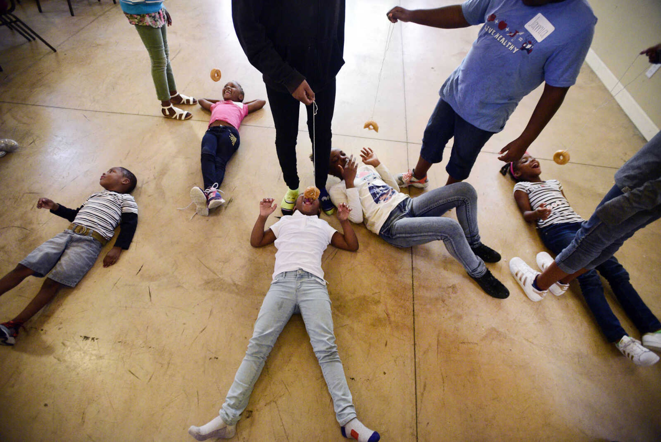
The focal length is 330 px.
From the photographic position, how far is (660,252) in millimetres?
2129

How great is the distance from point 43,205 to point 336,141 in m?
1.96

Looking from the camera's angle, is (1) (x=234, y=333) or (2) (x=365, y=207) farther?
(2) (x=365, y=207)

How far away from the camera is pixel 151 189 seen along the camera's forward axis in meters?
2.28

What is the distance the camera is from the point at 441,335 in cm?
171

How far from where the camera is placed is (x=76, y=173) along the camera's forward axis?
2340mm

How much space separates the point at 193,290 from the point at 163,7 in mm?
2033

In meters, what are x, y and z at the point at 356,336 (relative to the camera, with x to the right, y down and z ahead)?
(0.13, 0.59, 1.69)

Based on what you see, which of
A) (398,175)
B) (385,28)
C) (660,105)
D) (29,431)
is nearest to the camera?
(29,431)

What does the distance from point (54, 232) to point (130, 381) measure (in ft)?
3.71

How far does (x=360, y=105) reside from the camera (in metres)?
3.02

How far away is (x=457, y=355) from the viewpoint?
5.41 ft

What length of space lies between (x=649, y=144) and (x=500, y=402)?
125cm

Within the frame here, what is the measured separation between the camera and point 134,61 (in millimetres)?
3303

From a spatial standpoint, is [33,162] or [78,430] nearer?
[78,430]

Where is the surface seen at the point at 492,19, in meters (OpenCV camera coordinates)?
(0.73, -0.90, 1.47)

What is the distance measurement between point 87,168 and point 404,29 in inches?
148

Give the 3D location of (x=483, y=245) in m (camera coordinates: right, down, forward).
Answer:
(0.94, 0.15, 2.02)

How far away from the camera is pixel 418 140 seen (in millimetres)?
2750

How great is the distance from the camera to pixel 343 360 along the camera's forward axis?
5.29 feet

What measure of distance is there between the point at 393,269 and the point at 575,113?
2640 mm

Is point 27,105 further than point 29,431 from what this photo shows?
Yes

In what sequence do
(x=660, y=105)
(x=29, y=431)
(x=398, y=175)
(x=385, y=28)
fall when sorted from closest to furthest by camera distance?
(x=29, y=431) < (x=398, y=175) < (x=660, y=105) < (x=385, y=28)
